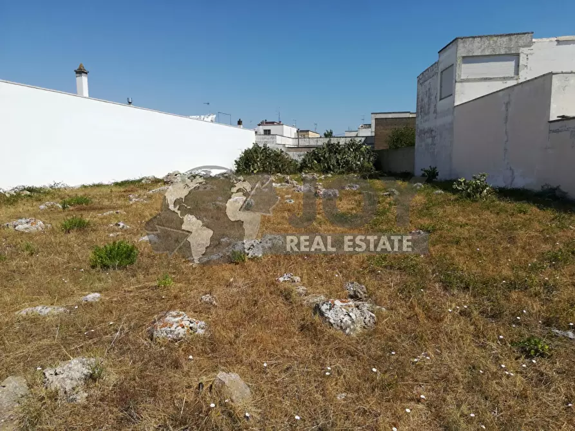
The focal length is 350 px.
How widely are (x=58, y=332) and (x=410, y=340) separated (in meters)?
3.25

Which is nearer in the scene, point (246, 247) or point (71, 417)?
point (71, 417)

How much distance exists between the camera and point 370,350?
300 cm

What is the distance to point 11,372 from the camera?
265 centimetres

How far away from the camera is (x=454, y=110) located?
44.2 feet

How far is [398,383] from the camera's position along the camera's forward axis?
257 cm

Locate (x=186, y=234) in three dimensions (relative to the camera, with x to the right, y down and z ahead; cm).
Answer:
(-208, 39, 712)

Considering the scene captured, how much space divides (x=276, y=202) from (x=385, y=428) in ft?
28.1

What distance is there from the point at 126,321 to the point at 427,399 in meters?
2.79

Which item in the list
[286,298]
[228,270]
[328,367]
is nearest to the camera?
[328,367]

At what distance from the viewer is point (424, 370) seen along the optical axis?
8.98 ft

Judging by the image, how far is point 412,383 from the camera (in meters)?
2.59

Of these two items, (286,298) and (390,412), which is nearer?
(390,412)

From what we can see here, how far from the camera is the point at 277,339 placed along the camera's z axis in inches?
124

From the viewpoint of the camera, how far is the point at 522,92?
32.2 ft

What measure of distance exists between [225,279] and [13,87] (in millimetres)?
12105

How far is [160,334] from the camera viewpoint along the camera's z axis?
3.11m

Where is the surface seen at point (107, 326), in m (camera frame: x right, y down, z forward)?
(-1.75, 1.08, 3.36)

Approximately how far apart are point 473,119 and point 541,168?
3.66 metres

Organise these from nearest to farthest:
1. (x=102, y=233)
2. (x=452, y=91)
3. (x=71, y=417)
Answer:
(x=71, y=417) < (x=102, y=233) < (x=452, y=91)

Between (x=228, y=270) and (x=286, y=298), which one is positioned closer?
(x=286, y=298)

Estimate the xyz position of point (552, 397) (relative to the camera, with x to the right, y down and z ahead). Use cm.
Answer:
(185, 127, 241)

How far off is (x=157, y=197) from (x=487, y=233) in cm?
954
